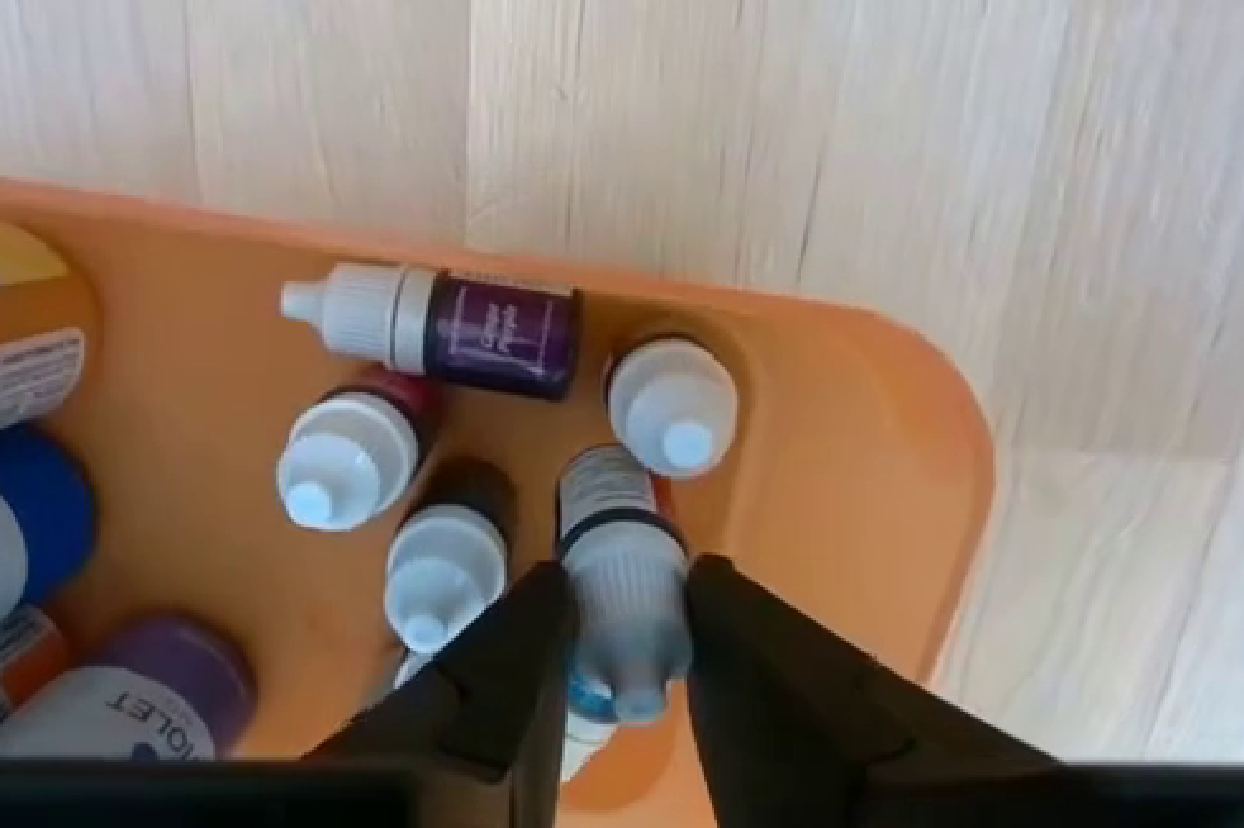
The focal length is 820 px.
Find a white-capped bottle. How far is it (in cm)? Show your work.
Pixel: (361, 436)
Edge pixels: (294, 424), (413, 474)
Span in pixels = √((413 - 294)² + (474 - 424)²) = 129 px
Physical span ≈ 1.7 cm
Distance from the camera = focal length · physical span / span in pixels = 820 · 1.7 / 129 = 10.8 cm
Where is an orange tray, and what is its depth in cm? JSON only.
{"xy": [839, 502], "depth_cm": 15.2}
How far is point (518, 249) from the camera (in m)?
0.142
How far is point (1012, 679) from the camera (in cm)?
16.2
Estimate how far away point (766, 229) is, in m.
0.140
